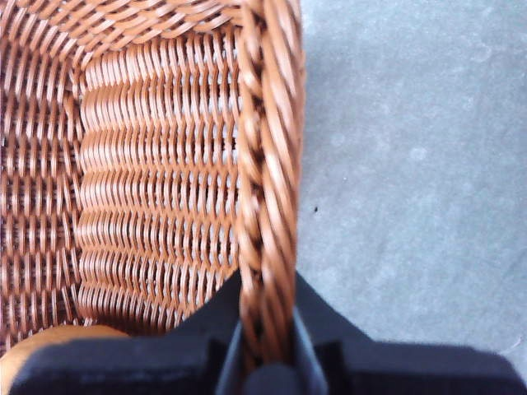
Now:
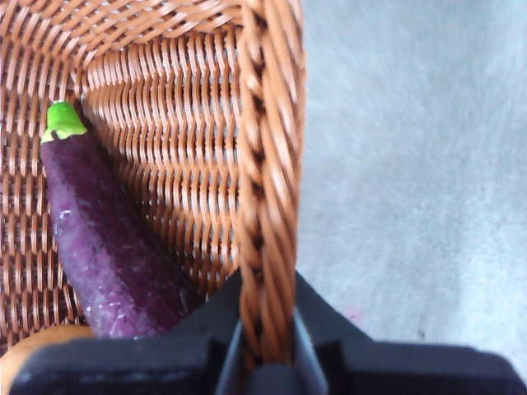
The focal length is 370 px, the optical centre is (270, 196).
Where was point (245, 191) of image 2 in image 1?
moved
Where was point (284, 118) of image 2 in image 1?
moved
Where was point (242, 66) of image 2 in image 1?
moved
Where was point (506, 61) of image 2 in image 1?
out of view
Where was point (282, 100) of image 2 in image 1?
moved
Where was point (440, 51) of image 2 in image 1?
out of view
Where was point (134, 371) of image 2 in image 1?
on the gripper
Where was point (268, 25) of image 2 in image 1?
moved
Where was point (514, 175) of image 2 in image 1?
out of view
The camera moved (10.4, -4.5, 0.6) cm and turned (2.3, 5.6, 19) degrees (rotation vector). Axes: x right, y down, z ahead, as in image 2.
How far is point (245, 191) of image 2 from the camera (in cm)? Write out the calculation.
In image 1: it moved, so can't triangulate
Estimated depth ≈ 9.0 cm
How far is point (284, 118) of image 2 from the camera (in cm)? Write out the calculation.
In image 1: it moved, so can't triangulate
Estimated depth ≈ 8.7 cm
